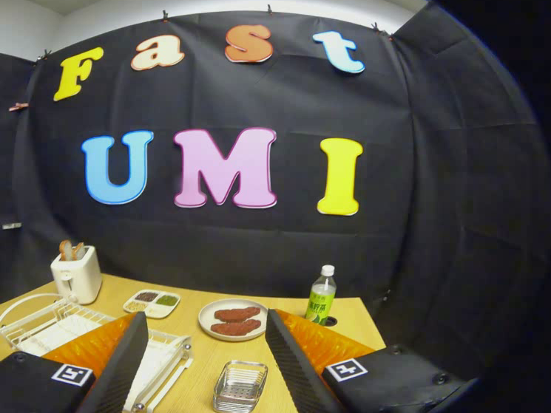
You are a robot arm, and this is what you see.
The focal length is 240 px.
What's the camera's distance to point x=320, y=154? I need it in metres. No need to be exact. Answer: 0.82 m
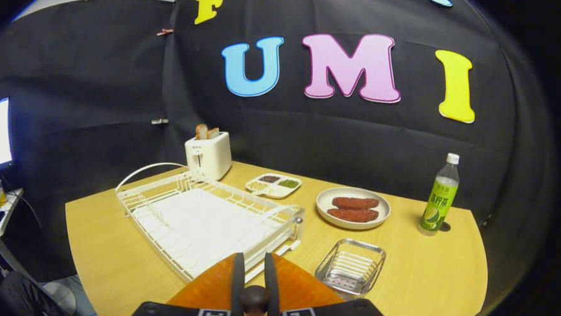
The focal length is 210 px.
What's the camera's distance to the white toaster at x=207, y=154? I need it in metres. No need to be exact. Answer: 0.65 m
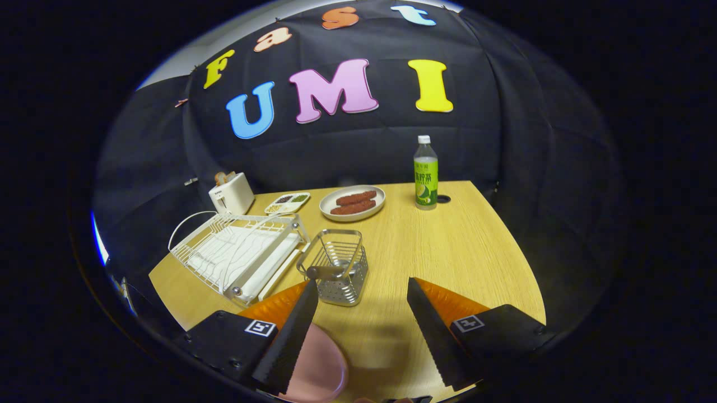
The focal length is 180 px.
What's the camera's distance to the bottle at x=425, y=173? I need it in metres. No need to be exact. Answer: 0.42 m
